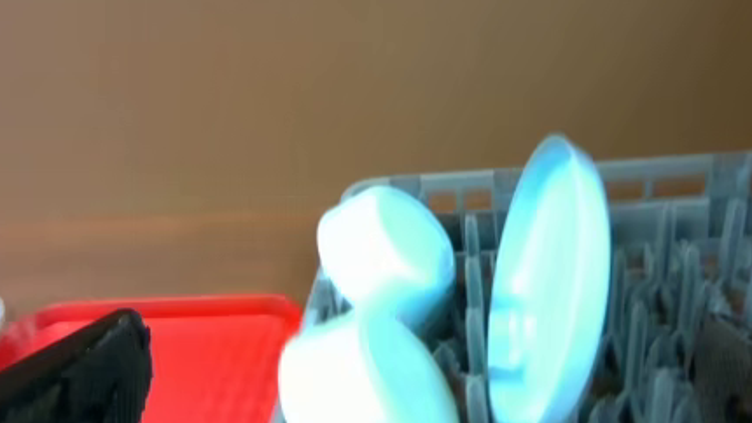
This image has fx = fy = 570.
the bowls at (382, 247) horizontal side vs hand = left
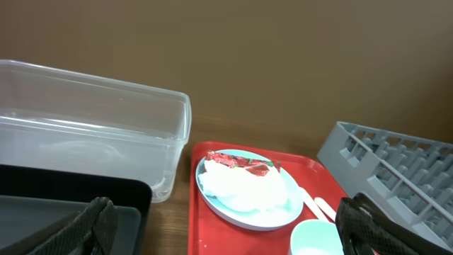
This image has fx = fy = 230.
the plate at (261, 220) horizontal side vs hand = right
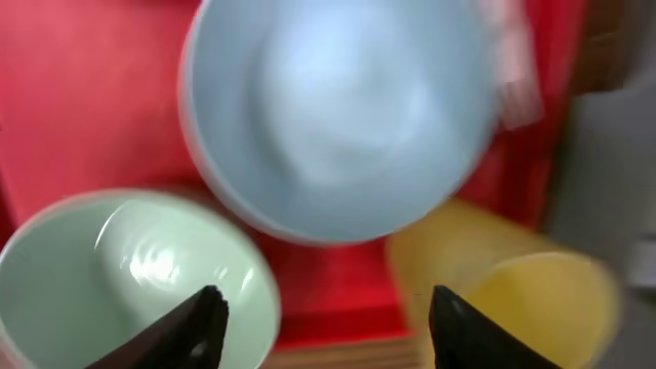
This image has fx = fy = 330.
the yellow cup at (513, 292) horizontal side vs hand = right
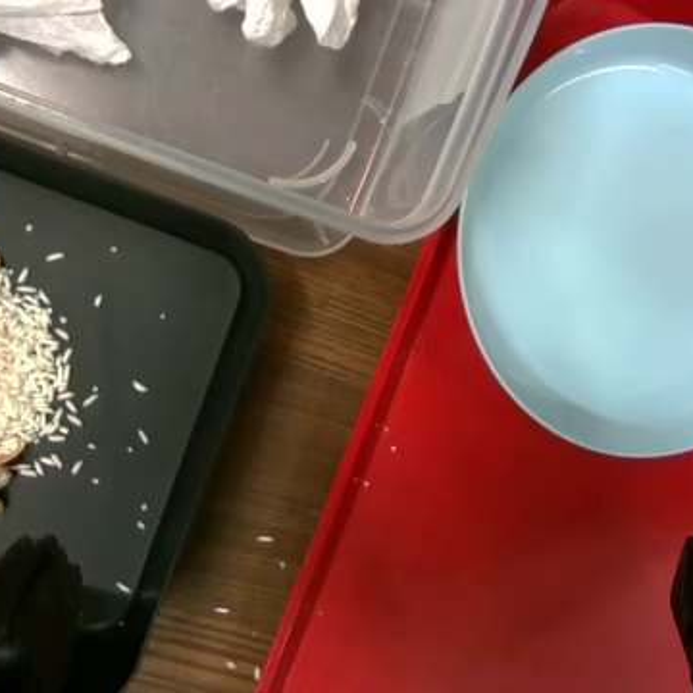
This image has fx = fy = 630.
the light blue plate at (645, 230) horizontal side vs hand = right
